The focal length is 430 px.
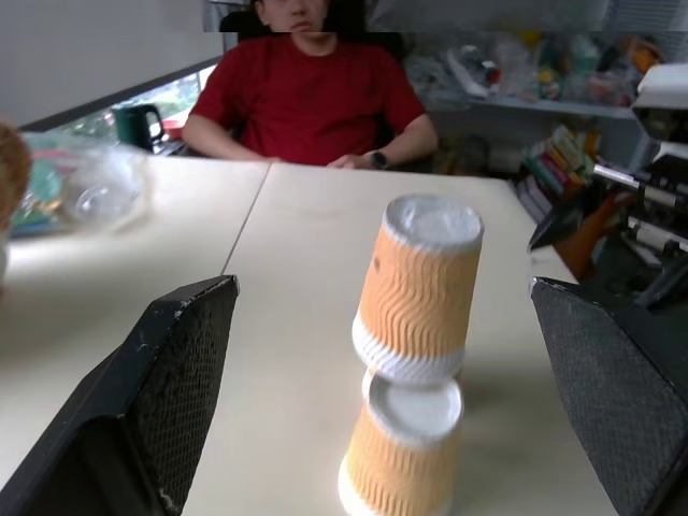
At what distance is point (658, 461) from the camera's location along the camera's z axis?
0.199 feet

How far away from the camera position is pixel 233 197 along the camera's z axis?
1.935 ft

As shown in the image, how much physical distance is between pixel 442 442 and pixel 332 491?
0.309 ft

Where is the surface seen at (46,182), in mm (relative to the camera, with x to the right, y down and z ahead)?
(-334, -88, 471)

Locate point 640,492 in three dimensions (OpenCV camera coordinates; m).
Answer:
(0.045, 0.036, 0.064)

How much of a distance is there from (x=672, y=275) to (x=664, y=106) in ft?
0.314

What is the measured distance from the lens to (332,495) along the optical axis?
0.255 m

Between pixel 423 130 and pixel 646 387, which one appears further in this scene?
pixel 423 130

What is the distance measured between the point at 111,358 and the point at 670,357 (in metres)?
0.085

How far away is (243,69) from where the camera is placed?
42.16 inches

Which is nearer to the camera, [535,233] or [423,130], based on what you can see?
[535,233]

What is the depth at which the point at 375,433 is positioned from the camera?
8.34 inches

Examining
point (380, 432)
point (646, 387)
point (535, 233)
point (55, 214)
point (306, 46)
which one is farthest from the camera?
point (306, 46)

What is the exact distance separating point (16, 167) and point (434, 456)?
1.302ft

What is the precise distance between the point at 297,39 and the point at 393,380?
3.532ft

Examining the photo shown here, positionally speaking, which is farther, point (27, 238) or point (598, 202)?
point (27, 238)

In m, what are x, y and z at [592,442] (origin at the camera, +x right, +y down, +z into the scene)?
(0.045, 0.033, 0.076)

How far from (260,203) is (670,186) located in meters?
0.453

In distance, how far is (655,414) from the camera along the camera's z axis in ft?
0.202

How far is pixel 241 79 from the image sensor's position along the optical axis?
1.074m

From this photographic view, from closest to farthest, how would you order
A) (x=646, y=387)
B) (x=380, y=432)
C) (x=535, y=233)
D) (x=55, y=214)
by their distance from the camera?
(x=646, y=387)
(x=380, y=432)
(x=535, y=233)
(x=55, y=214)

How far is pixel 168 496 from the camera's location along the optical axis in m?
0.066

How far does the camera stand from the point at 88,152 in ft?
1.988
